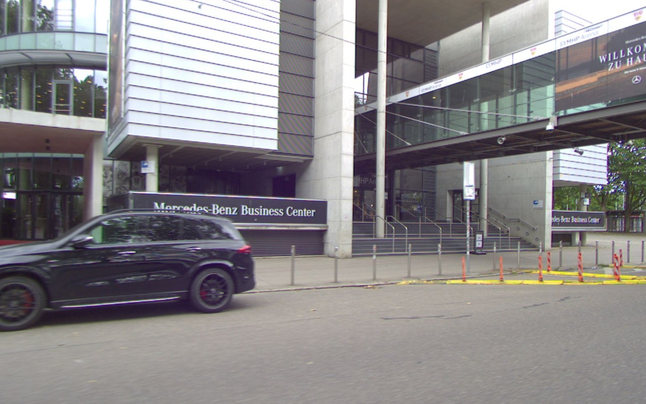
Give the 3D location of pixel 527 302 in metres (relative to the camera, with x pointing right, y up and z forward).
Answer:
(3.92, -1.85, 8.52)

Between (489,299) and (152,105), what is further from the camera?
(152,105)

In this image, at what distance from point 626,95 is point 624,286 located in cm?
584

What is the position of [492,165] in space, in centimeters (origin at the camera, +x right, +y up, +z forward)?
(1092, 225, 2884)

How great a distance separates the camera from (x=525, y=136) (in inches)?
737

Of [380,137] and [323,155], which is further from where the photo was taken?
[380,137]

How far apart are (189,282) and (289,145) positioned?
12.7 meters

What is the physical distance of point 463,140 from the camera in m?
20.7

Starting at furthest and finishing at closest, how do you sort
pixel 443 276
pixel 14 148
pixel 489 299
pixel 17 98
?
1. pixel 17 98
2. pixel 14 148
3. pixel 443 276
4. pixel 489 299

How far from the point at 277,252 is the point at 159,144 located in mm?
6205

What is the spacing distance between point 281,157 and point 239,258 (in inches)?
480

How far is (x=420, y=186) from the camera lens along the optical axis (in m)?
32.3

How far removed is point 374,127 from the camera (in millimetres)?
21659

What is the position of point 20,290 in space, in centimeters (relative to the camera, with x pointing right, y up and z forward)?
(-449, -125, 620)

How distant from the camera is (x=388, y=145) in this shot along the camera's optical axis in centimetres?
2297

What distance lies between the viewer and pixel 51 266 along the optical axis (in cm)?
638

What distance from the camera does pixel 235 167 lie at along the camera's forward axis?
84.7 ft

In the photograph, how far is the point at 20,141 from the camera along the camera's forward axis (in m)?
16.8

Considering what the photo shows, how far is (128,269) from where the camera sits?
22.7 ft

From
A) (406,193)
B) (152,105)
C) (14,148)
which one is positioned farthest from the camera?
(406,193)

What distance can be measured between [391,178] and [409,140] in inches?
345

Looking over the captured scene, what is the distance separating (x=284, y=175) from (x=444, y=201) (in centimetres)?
1420
